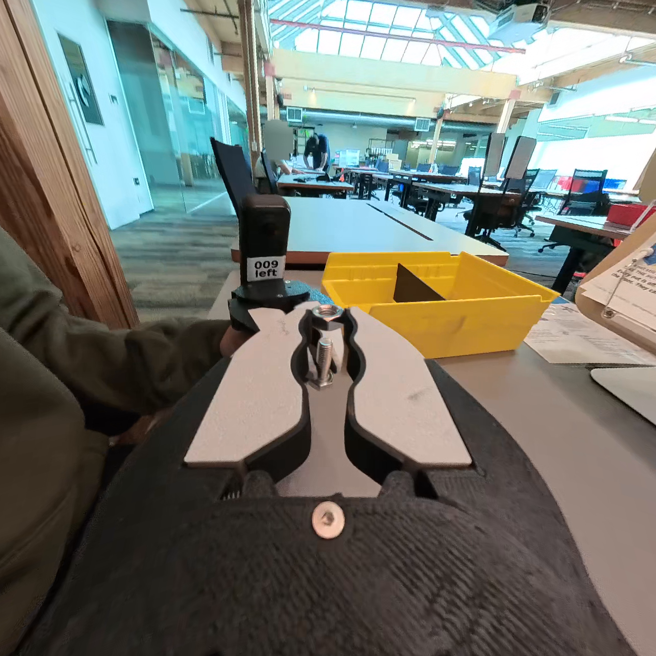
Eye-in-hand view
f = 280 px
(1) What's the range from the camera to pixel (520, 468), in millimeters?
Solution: About 62 millimeters.
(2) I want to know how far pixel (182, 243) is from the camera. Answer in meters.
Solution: Depth: 3.278 meters.
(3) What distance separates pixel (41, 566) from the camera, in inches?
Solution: It's roughly 6.5 inches from the lens.
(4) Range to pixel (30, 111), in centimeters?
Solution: About 50.2 centimeters.
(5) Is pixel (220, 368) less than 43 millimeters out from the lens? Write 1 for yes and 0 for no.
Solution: 0
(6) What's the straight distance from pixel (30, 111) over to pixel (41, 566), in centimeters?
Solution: Around 73.6 centimeters.
